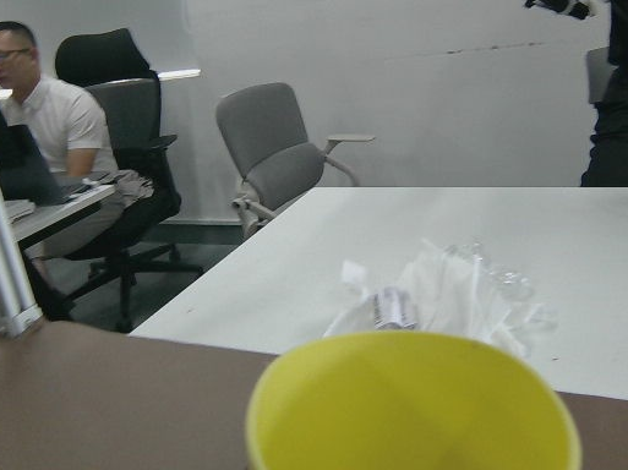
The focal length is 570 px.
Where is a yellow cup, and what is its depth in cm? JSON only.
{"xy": [375, 399], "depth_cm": 16.4}
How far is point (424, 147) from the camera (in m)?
2.332
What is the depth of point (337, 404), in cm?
16.0
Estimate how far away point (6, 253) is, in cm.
63.1
